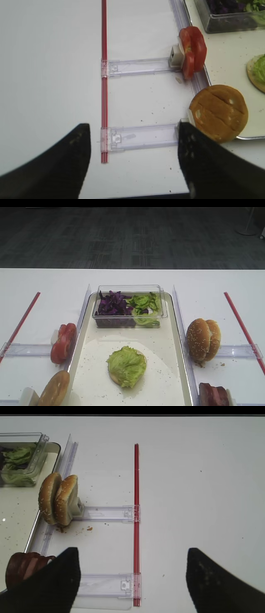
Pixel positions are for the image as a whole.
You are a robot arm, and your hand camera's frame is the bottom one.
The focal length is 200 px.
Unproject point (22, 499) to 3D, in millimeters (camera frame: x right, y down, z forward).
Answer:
(-236, -16, 430)

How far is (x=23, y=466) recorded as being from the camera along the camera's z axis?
18.54 inches

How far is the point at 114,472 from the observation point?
0.48m

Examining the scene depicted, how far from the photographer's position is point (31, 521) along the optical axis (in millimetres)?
398

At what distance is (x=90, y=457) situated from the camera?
0.51 meters

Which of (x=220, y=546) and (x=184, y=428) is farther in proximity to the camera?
(x=184, y=428)

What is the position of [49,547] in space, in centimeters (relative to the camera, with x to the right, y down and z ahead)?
(-15.2, 7.2, 36.5)

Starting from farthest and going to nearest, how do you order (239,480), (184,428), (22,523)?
(184,428) → (239,480) → (22,523)

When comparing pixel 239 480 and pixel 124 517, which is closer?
pixel 124 517

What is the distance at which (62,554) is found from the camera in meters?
0.10

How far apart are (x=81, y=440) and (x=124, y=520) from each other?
0.935 feet

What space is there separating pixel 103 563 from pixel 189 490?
0.786 feet

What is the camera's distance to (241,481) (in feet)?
1.52

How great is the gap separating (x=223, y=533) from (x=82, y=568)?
0.868 ft

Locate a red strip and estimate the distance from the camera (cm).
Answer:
(136, 518), 40.2 cm

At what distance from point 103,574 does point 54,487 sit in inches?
6.50

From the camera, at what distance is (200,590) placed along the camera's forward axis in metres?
0.10

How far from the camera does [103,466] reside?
492 millimetres
